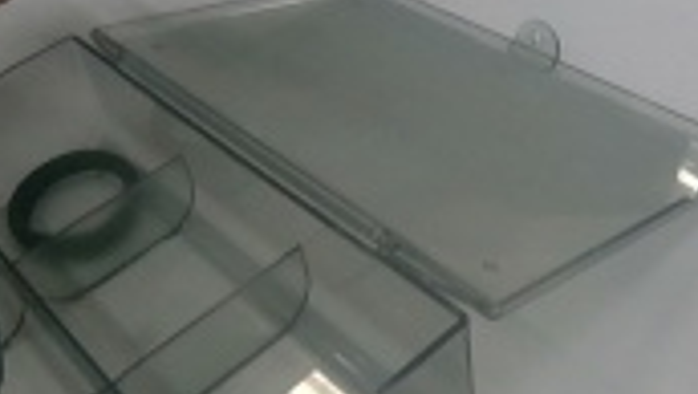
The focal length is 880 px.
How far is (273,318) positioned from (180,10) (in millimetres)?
183

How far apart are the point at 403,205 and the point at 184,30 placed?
0.14m

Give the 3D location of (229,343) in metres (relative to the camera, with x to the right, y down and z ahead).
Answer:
(-0.033, 0.040, 0.240)

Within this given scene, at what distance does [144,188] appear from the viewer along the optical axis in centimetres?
27.6

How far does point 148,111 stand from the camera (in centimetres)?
26.8

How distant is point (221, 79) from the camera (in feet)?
1.10

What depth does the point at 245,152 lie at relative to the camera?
0.23 meters

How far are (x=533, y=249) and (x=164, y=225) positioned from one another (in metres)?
0.11

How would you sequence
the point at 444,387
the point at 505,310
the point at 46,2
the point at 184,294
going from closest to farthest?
the point at 444,387 → the point at 505,310 → the point at 184,294 → the point at 46,2

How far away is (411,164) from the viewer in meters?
0.28

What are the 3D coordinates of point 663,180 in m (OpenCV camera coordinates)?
(0.094, -0.005, 0.262)

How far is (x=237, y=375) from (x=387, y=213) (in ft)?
0.23

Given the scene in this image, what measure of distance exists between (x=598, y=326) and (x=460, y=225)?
0.174 feet

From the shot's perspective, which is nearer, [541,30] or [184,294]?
[184,294]

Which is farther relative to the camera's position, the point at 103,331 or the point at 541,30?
the point at 541,30

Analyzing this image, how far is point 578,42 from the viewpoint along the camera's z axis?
0.32 m

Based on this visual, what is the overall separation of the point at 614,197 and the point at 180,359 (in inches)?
5.27

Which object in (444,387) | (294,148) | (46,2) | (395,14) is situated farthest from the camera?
(46,2)

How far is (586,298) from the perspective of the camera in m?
0.23

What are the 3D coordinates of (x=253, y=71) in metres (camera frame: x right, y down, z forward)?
(-0.036, -0.048, 0.337)

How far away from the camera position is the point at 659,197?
0.847 ft

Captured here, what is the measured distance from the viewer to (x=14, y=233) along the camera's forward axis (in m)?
0.28

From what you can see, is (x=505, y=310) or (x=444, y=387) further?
(x=505, y=310)
